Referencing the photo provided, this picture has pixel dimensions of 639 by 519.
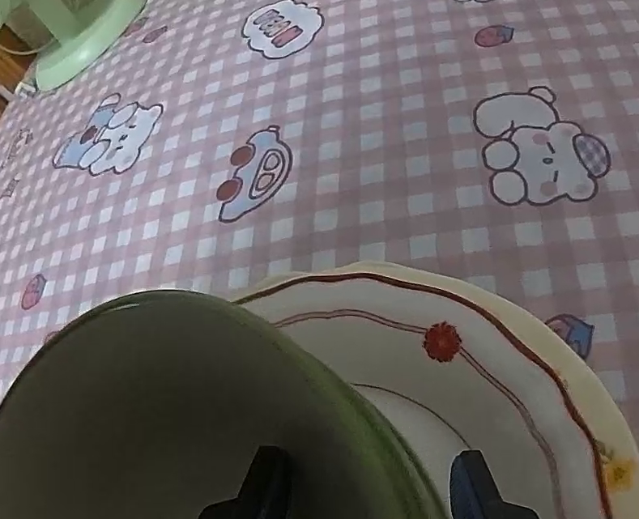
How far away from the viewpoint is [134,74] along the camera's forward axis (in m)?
0.426

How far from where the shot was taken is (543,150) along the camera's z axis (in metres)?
0.225

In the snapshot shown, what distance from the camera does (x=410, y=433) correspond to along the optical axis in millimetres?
158

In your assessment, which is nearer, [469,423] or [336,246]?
[469,423]

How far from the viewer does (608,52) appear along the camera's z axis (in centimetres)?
24.0

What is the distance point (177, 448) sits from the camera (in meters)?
0.123

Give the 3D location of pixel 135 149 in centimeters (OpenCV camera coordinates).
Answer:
(-14.0, -8.7, 35.8)

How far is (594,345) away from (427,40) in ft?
0.706

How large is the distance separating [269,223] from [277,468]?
18.1 centimetres

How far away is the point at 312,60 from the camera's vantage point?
325mm

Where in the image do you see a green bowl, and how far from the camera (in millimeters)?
[113, 432], 121 millimeters

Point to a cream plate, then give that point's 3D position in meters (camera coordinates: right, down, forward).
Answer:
(534, 366), at (0.061, 0.029, 0.131)

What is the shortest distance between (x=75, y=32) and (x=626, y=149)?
1.931 ft

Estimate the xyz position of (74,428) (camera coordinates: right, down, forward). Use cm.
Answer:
(-6.7, 4.2, 11.7)

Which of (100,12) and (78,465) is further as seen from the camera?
(100,12)

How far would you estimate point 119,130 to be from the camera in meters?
0.384

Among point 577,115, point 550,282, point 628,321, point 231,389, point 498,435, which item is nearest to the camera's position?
point 231,389

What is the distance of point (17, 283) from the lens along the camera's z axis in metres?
0.352

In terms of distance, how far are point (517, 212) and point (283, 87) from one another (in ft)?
0.596
